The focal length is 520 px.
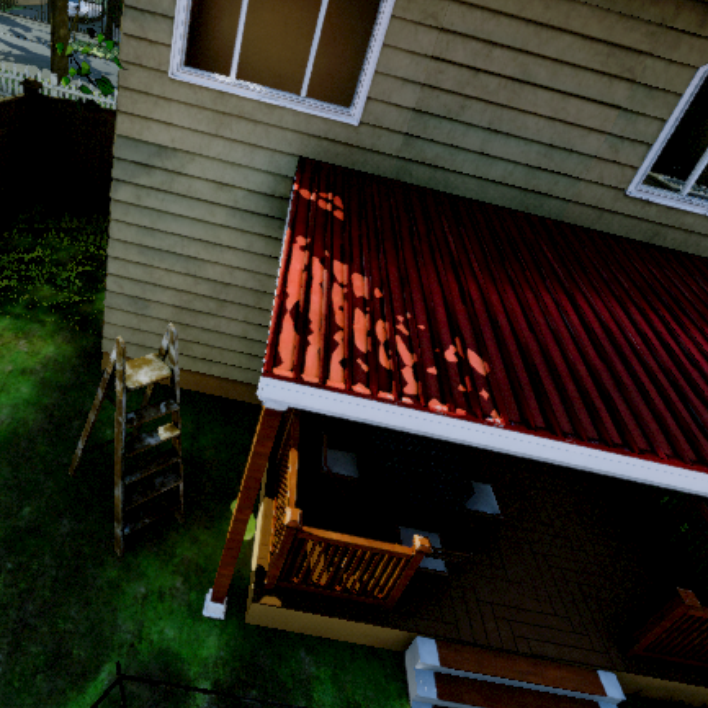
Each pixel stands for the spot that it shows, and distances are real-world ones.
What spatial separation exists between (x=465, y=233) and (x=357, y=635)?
401 cm

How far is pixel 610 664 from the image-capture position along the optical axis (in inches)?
227

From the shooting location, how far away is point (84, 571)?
4.98m

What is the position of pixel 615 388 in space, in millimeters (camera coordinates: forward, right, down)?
(4145, 1873, 216)

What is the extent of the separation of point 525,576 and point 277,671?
2881mm

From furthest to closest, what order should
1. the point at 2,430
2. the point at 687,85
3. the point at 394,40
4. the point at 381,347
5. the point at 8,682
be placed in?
1. the point at 2,430
2. the point at 687,85
3. the point at 394,40
4. the point at 8,682
5. the point at 381,347

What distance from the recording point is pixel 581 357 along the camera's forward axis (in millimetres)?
4301

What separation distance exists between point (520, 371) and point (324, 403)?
151cm

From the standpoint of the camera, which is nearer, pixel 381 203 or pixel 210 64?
pixel 381 203

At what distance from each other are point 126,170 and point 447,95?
352 centimetres

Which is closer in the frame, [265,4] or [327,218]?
[327,218]

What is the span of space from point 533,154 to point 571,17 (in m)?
1.28

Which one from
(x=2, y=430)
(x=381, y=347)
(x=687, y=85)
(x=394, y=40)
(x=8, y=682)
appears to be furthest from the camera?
(x=2, y=430)

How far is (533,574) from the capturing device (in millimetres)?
6320

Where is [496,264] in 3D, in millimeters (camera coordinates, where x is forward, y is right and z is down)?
(4994, 1288, -863)

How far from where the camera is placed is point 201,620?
5.05 m

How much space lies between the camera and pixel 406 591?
5.61m

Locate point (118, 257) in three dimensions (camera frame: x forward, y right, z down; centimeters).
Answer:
(602, -290, -119)

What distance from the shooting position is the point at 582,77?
17.1 ft

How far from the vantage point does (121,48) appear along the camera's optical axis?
4668 mm

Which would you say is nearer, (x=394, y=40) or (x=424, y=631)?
(x=394, y=40)

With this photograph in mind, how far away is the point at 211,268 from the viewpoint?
618 centimetres

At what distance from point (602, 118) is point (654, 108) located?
488 millimetres
